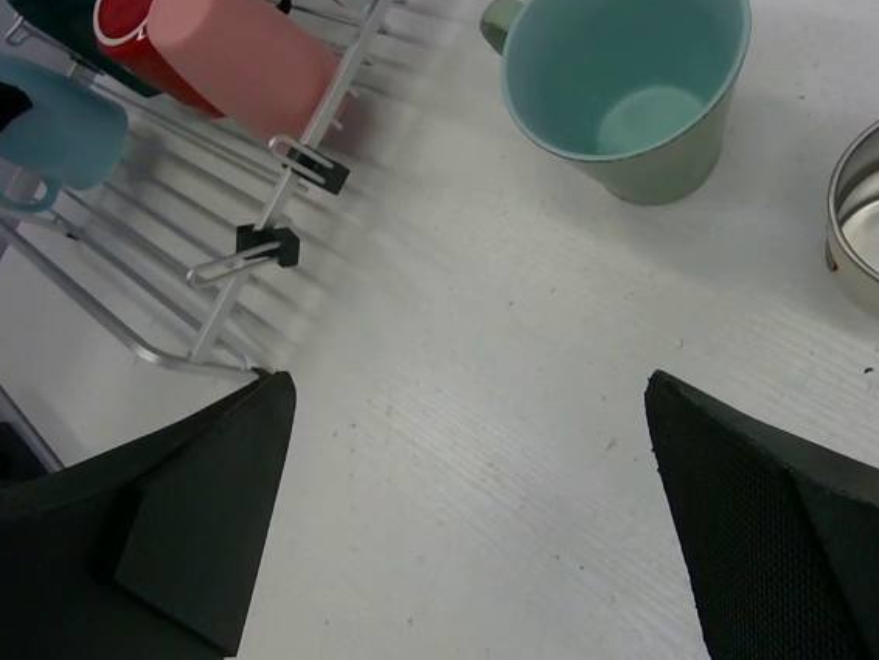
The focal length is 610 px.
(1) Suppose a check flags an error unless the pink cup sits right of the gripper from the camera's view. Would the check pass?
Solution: no
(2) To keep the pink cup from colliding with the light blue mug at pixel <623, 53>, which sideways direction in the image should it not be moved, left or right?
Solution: right
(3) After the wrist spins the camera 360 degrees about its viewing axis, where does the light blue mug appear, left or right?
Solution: right
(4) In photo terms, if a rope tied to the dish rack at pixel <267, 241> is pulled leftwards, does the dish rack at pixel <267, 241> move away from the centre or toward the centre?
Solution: away from the centre
